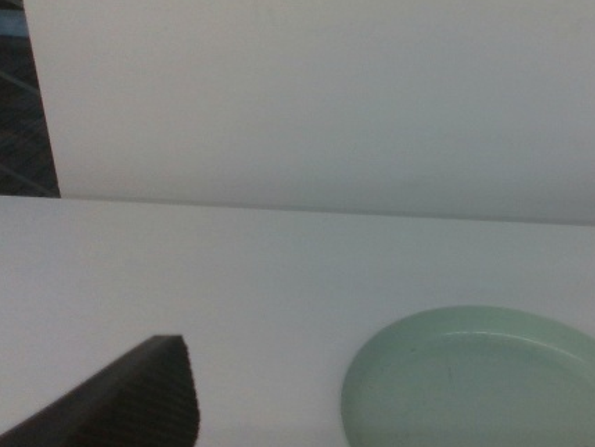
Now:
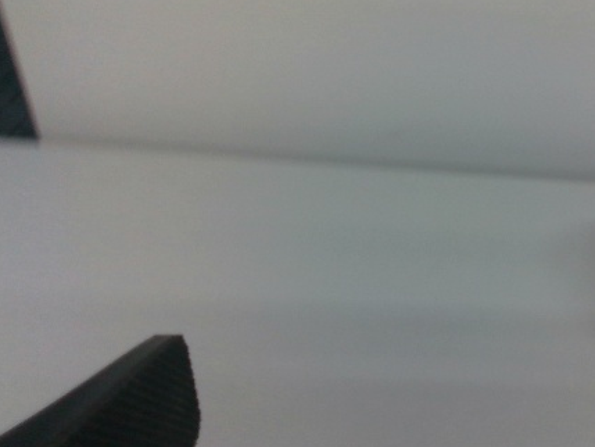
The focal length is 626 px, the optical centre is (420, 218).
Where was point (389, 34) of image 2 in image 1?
[397, 92]
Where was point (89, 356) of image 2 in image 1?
hidden
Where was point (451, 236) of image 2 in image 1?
[468, 282]
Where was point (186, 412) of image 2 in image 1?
on the gripper
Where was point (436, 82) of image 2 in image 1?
[444, 138]
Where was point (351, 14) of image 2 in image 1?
[360, 74]
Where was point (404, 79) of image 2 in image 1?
[413, 136]
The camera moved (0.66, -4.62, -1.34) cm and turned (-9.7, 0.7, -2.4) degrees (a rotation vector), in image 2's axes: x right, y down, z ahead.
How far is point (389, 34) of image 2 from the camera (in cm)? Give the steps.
In image 1: (397, 92)
Lens distortion: small
Corrected for the turn = (397, 92) rotated by (9.7, -0.7, 2.4) degrees = (396, -24)
Disparity in y = -24 - 34 = -58 px
Pixels from centre = -24 - 218 = -242 px
Depth = (focal length * move down - pixels from centre * move ahead) / disparity = (626 * (-4.62) - (-242) * (-1.34)) / (-58) = (-2892.12 - 324.28) / (-58) = -3216.4 / (-58) = 55.5 cm
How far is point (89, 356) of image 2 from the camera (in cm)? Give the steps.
In image 1: hidden, so can't triangulate
Estimated depth ~ 36.8 cm
